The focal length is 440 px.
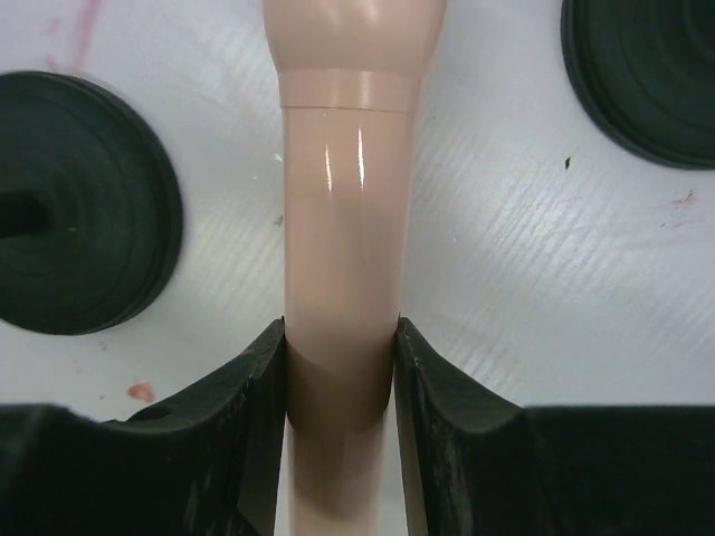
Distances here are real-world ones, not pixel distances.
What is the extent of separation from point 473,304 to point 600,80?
9.3 centimetres

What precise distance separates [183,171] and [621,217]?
0.580ft

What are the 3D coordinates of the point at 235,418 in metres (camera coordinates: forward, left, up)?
(0.076, 0.022, -0.026)

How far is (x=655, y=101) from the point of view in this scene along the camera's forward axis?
14.8cm

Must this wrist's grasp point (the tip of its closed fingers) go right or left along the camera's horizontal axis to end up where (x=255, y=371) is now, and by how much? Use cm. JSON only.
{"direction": "left", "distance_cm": 1.7}

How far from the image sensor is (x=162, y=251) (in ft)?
0.585

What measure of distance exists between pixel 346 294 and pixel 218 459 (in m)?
0.054

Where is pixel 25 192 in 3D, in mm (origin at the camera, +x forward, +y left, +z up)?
(167, 129, 30)

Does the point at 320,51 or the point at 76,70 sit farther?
the point at 76,70

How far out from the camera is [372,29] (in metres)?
0.091

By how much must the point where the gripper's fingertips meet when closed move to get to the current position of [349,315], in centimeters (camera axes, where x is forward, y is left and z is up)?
(-3.5, -0.3, 0.8)

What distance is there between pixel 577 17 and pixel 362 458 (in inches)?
6.45

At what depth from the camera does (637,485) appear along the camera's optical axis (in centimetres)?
3.0

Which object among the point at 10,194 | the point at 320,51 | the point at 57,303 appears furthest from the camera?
the point at 57,303

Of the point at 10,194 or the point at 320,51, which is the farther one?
the point at 10,194

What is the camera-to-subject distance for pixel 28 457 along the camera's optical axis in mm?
33

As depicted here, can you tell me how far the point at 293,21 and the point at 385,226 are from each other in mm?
50

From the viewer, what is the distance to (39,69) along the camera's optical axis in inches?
6.97

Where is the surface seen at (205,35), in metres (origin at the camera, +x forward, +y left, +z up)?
(0.169, 0.061, 0.092)

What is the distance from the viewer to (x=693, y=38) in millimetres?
142

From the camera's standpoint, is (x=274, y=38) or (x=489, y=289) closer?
(x=274, y=38)

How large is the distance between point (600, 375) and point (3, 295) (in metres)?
0.256

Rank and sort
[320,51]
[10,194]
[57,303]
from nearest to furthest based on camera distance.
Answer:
1. [320,51]
2. [10,194]
3. [57,303]

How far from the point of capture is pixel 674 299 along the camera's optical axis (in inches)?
6.87

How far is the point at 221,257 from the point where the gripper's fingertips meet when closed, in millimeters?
70

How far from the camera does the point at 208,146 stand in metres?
0.178

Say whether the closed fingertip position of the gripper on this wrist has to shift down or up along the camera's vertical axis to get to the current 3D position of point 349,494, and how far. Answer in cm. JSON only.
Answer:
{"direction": "down", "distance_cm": 5.1}
